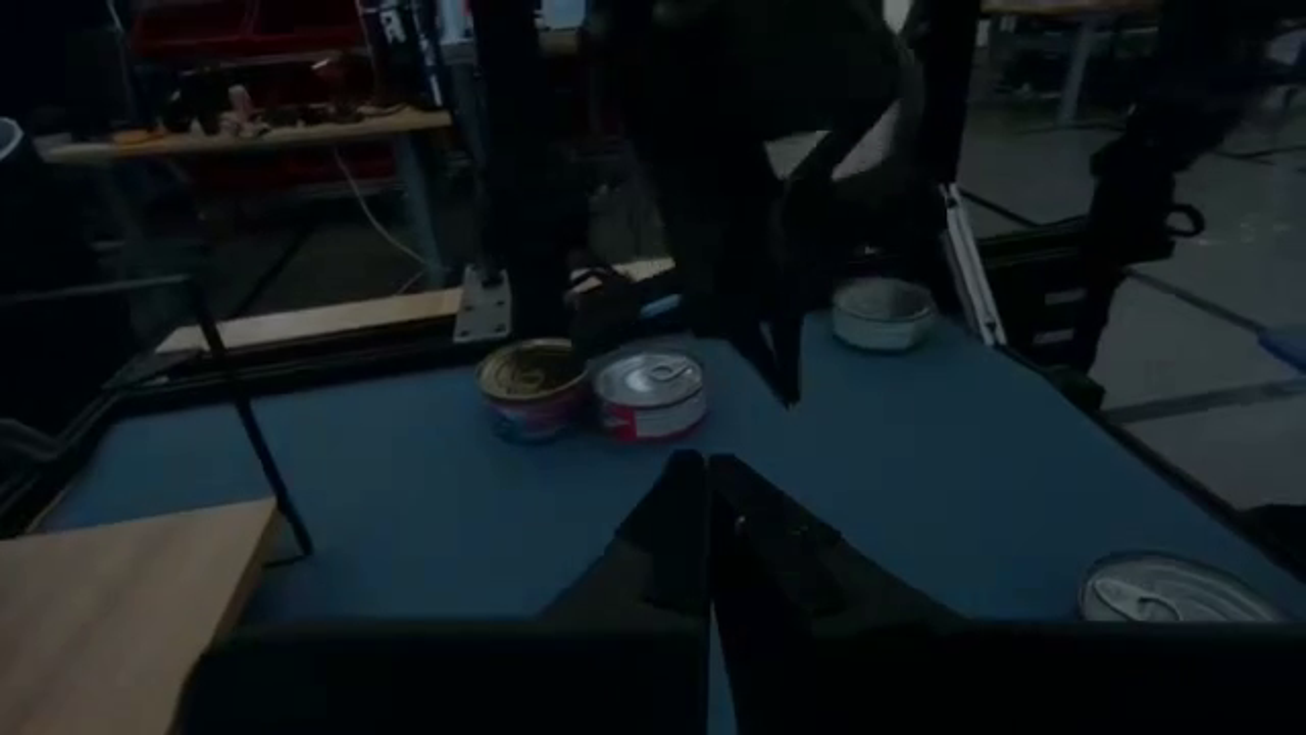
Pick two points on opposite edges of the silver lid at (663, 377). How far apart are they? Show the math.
Actual span ≈ 7.8 cm
Edge pixels: (596, 377), (702, 377)
Span in the image = 702 − 596 = 106 px
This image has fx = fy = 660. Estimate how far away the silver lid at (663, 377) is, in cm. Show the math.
Distance from the camera = focal length × actual span / span in the image = 660 × 7.8 / 106 = 48.6 cm
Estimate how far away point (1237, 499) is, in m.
1.51
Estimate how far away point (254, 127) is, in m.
2.44
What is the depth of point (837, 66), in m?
0.22
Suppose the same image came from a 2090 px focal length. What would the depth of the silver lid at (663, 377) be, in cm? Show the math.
Distance from the camera = focal length × actual span / span in the image = 2090 × 7.8 / 106 = 153.8 cm
